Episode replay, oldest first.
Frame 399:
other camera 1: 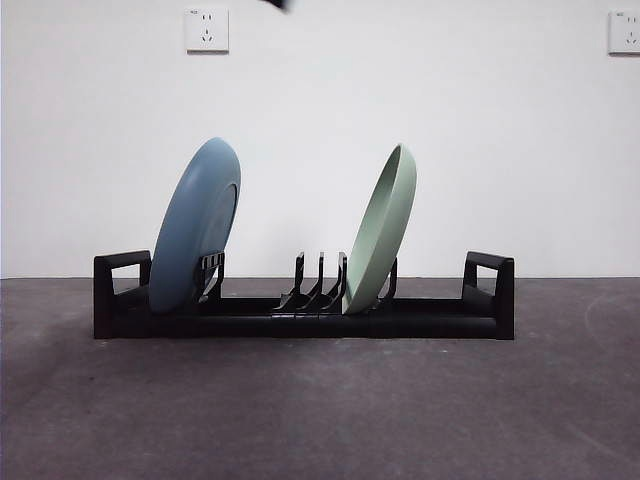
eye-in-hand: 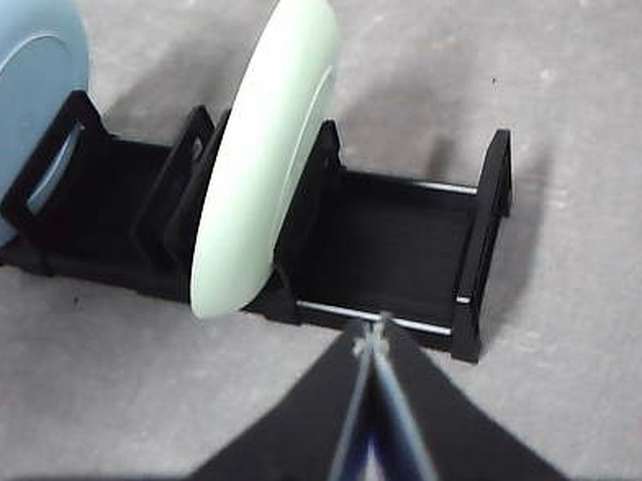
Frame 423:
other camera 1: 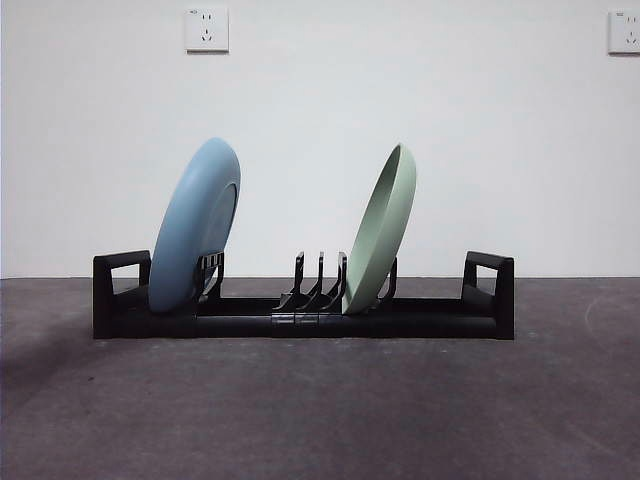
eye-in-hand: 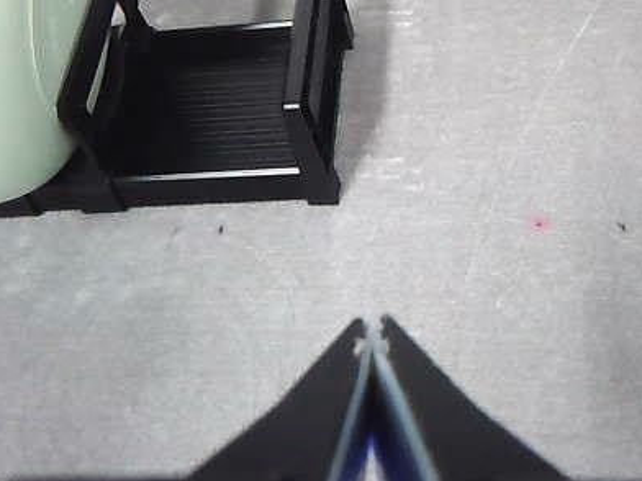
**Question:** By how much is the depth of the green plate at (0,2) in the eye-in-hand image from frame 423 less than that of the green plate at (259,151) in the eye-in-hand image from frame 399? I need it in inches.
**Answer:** 2.2 inches

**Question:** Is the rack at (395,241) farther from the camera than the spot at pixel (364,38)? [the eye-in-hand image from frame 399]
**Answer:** No

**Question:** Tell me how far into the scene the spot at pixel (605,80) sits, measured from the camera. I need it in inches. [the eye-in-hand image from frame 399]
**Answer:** About 20.8 inches

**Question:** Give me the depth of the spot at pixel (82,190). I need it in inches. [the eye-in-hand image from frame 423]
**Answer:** About 15.4 inches

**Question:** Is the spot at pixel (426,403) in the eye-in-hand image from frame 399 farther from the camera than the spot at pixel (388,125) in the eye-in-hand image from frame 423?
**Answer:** No

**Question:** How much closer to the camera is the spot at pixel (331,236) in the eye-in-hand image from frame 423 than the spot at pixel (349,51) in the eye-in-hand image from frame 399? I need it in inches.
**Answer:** 9.2 inches

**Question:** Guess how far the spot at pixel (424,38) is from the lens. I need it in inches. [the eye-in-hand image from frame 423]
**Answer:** About 16.3 inches

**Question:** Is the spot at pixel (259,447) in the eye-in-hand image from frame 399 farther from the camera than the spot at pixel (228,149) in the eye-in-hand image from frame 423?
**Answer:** No

